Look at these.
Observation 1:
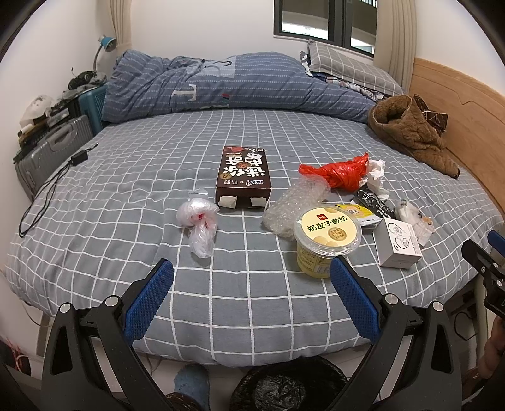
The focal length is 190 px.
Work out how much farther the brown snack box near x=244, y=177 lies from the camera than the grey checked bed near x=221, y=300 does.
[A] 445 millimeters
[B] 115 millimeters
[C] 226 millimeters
B
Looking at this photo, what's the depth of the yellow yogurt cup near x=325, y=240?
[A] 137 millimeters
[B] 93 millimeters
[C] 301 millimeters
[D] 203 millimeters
D
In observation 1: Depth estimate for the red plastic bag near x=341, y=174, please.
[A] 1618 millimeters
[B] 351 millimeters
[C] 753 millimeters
B
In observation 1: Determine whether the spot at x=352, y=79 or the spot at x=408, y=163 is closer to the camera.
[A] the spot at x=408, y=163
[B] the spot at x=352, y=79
A
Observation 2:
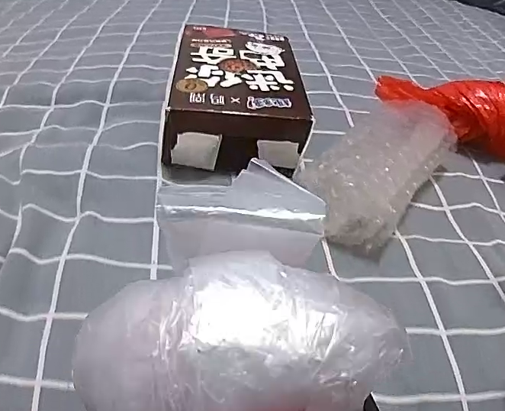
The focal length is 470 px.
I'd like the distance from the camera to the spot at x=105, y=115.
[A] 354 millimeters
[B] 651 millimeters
A
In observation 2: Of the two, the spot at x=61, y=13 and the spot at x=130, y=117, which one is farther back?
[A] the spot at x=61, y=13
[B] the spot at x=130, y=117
A
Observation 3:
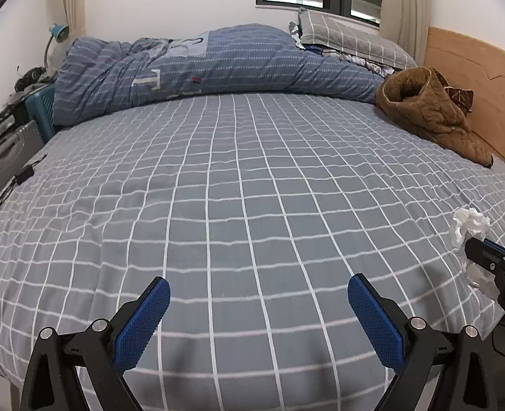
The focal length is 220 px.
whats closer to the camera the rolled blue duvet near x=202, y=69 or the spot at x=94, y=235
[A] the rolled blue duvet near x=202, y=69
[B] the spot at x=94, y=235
B
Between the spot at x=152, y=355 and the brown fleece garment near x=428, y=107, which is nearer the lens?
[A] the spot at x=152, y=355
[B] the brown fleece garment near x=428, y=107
A
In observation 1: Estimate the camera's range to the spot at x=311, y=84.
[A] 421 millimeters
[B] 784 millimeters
B
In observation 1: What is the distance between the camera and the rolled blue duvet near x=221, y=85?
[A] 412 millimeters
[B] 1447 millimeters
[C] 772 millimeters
C
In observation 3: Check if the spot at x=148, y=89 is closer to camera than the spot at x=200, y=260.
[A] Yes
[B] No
B
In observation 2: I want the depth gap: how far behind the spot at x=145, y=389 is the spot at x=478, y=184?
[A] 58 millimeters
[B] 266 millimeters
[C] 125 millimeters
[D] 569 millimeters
B
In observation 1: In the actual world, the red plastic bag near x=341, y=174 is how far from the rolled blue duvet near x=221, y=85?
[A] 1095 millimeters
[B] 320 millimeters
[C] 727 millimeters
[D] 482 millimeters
C
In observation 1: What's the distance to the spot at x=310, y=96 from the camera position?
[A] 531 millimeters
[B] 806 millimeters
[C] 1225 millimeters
B
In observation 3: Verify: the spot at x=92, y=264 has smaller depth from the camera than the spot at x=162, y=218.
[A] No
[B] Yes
B
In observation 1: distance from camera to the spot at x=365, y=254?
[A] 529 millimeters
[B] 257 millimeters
B
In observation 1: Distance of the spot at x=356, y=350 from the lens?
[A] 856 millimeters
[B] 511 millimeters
B
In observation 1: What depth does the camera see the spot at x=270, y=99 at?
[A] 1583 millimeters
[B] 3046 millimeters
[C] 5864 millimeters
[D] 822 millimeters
D
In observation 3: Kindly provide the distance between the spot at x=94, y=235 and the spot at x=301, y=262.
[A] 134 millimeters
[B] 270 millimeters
B
